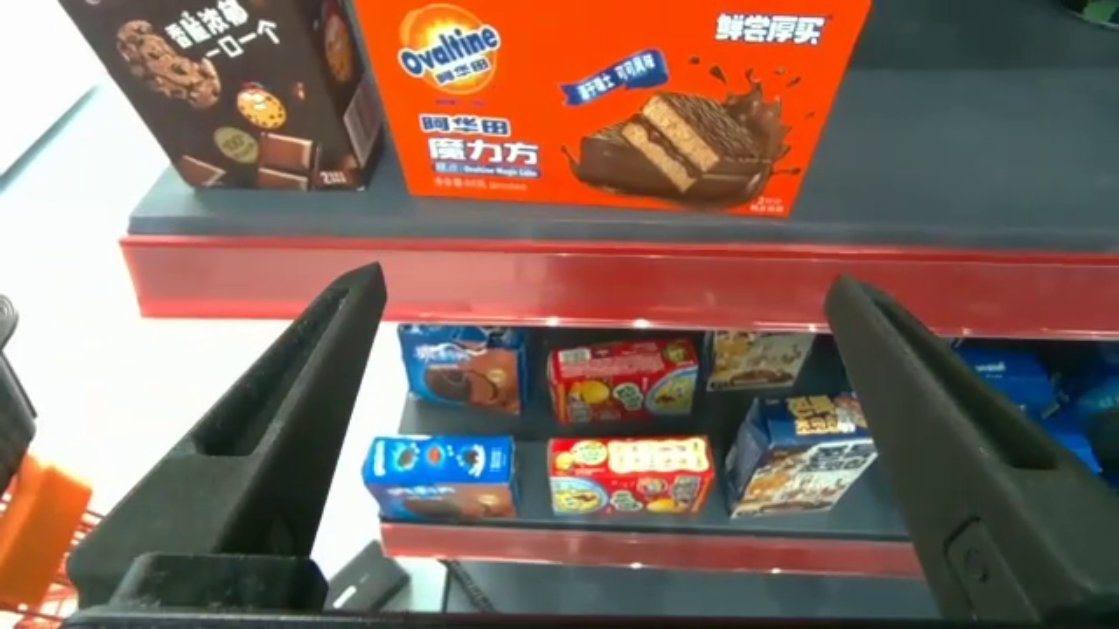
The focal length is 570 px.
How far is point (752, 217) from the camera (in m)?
0.225
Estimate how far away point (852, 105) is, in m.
0.277
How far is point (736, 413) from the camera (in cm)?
58.5
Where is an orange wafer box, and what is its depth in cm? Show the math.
Location: (611, 105)
Edges: (385, 108), (829, 108)
Apparent size = 829 - 385 = 444 px
Physical size ≈ 15.7 cm
Distance = focal length · physical size / apparent size = 570 · 15.7 / 444 = 20.2 cm
